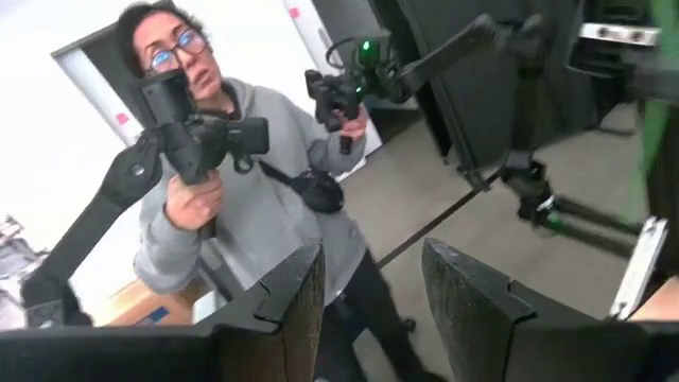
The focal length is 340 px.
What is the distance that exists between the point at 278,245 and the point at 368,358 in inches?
42.76

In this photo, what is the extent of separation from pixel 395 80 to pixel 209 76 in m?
0.37

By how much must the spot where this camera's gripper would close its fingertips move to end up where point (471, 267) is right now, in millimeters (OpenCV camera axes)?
(19, 0, -28)

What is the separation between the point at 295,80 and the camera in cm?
311.5

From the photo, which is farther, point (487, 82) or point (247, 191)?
point (487, 82)

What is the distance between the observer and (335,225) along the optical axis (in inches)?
32.72

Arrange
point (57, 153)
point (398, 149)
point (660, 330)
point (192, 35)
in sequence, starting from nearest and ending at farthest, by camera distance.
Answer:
point (660, 330), point (192, 35), point (57, 153), point (398, 149)

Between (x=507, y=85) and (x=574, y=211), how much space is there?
5.473ft

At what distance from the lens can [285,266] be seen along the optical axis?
3.24 inches

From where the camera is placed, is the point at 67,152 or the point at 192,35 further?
the point at 67,152

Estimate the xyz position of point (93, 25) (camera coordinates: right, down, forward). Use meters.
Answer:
(-1.861, -1.220, 2.482)

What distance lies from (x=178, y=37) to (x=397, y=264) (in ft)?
5.82

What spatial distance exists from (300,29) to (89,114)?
6.065 ft

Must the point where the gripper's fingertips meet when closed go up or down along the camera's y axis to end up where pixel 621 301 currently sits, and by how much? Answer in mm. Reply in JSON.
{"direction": "down", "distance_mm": 148}

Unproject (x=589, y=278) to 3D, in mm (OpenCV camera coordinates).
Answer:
(1056, 378, 1467)

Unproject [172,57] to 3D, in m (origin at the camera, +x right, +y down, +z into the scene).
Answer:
(-0.319, -0.246, 0.621)

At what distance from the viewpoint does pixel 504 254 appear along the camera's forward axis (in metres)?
1.81

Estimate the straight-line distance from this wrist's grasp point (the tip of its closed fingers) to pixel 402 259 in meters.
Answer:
2.10

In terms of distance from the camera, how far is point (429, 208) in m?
2.47

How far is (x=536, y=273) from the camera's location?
161.8cm

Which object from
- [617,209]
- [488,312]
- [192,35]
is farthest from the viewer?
[617,209]

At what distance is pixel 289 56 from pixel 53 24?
1695 millimetres

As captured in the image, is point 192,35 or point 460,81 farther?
point 460,81

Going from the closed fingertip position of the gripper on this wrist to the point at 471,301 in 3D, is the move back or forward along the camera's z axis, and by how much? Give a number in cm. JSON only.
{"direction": "back", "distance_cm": 3.7}

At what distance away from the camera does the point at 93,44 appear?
2.50 metres

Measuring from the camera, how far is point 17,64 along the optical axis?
234.1 cm

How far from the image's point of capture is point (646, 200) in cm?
49.8
